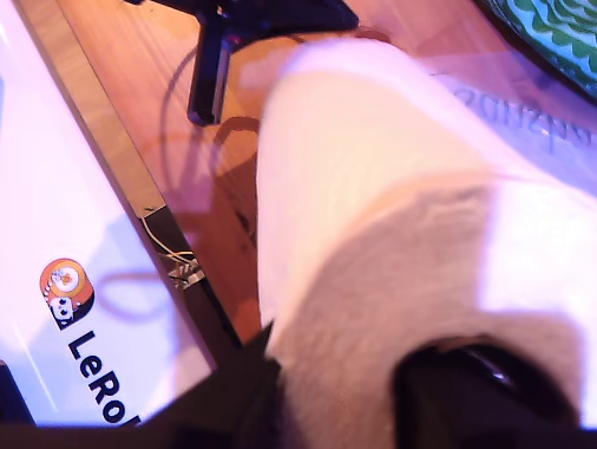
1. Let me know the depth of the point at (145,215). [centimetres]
Roughly 41.7 centimetres from the viewpoint.
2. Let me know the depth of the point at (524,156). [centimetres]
Roughly 38.7 centimetres from the viewpoint.
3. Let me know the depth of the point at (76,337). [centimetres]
Roughly 40.2 centimetres from the viewpoint.
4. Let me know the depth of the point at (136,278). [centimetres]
Roughly 40.6 centimetres from the viewpoint.
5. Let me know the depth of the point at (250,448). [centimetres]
Roughly 8.5 centimetres from the viewpoint.
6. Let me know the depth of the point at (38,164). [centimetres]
Roughly 42.3 centimetres from the viewpoint.
